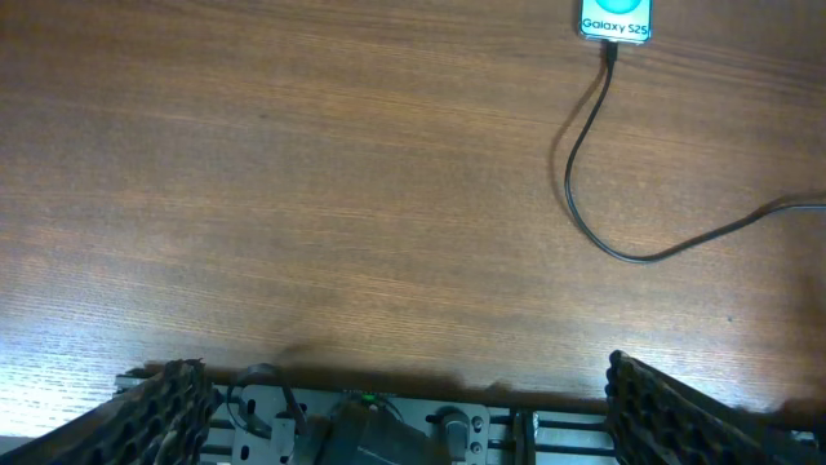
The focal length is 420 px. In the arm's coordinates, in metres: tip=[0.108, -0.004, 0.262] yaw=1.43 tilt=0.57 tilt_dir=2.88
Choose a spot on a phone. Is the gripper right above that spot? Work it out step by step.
Phone: at (614, 20)
Going straight down, the gripper lands at: (388, 305)
Error right in the image ≈ 0.215 m
Error up in the image ≈ 0.274 m
Image right, in the arm's axes = (cos(yaw), sin(yaw)) = (cos(1.43), sin(1.43)) = (0.140, 0.990)
Image up, in the arm's axes = (-sin(yaw), cos(yaw)) = (-0.990, 0.140)
Move = error right * image right + error up * image up = 0.215 * (0.140, 0.990) + 0.274 * (-0.990, 0.140) = (-0.241, 0.251) m
New position = tip + move = (0.108, -0.004) + (-0.241, 0.251) = (-0.133, 0.247) m
Length of the move = sqrt((-0.241)^2 + 0.251^2) = 0.348 m
Lined up (within 0.02 m)? 0.348 >= 0.02, so no
